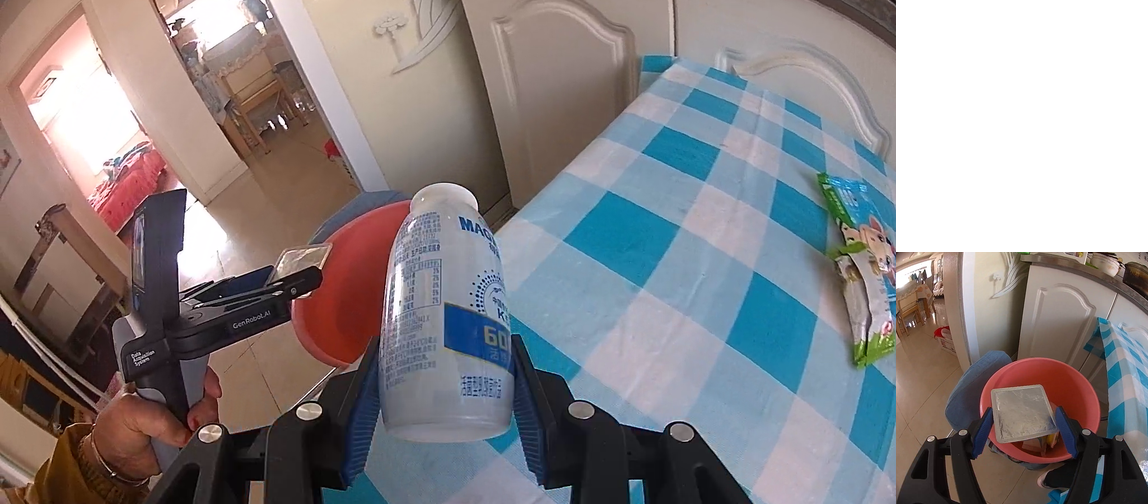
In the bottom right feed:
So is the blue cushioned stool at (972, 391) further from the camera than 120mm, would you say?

yes

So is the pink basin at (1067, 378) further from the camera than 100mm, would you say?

yes

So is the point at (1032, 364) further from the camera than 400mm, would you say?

no

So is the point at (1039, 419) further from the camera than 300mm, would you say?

no

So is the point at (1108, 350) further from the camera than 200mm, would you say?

yes

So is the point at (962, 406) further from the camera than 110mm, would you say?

yes

